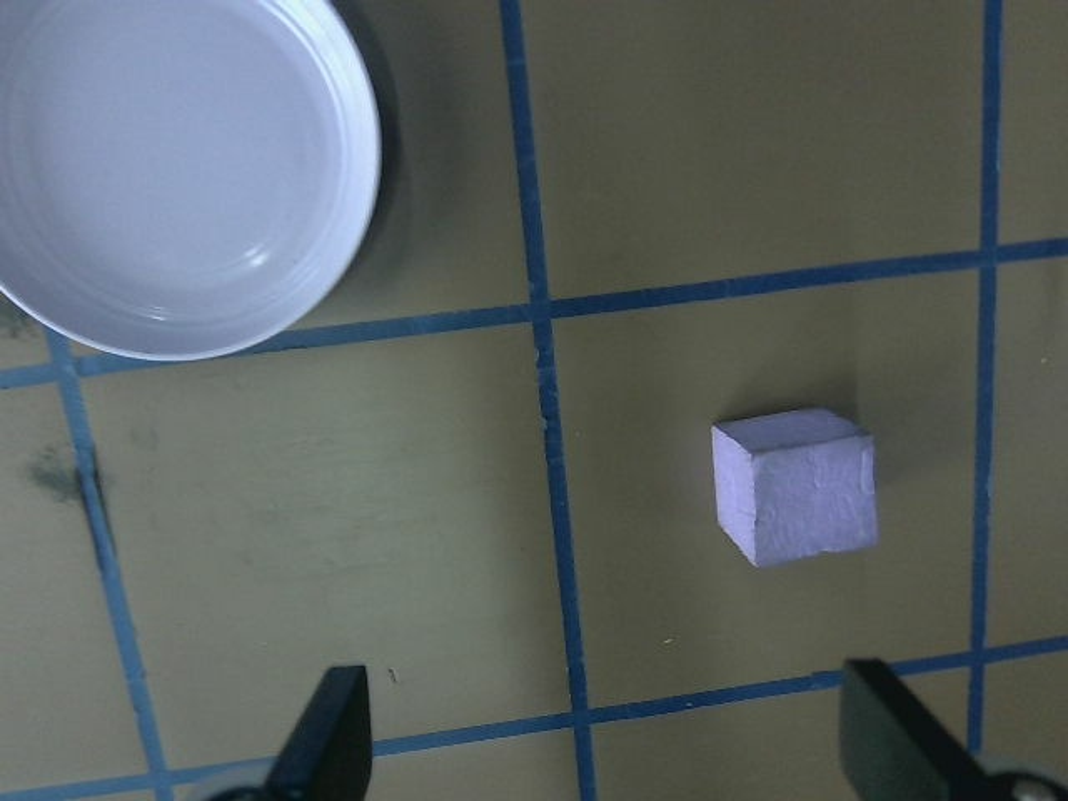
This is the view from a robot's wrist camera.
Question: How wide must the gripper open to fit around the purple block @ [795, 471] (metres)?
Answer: Looks like 0.08 m.

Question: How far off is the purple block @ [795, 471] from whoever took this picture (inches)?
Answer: The depth is 14 in.

